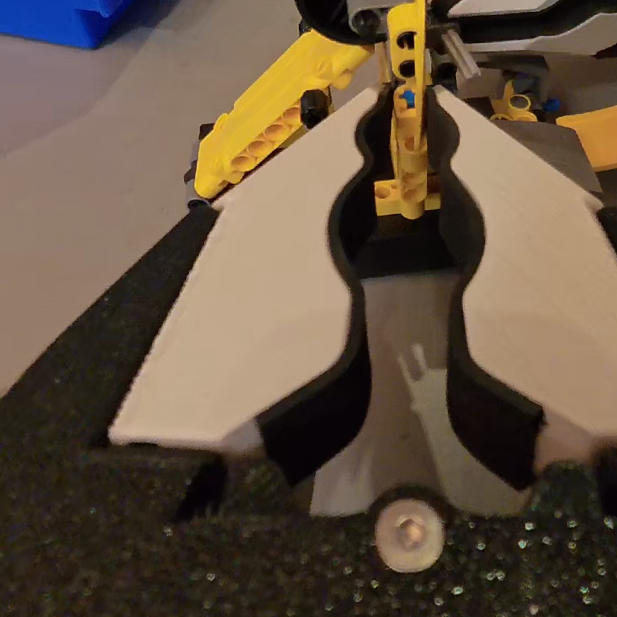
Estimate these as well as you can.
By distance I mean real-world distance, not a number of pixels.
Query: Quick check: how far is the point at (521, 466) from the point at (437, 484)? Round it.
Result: Estimated: 11 centimetres.
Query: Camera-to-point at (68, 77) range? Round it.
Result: Close to 26 centimetres.
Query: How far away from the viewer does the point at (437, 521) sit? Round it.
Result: I'd estimate 6 centimetres.
